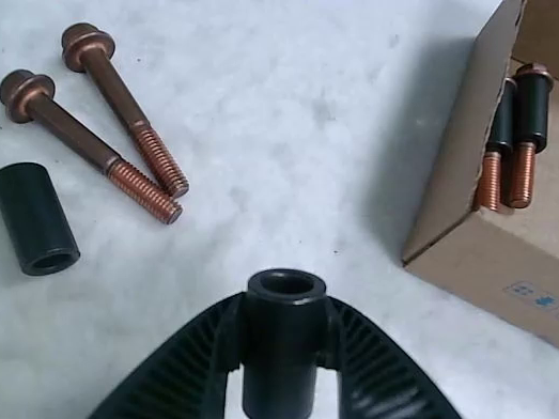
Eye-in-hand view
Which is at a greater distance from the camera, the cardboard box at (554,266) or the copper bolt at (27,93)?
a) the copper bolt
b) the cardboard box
a
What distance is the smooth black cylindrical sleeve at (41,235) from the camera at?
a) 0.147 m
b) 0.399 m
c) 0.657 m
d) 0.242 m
a
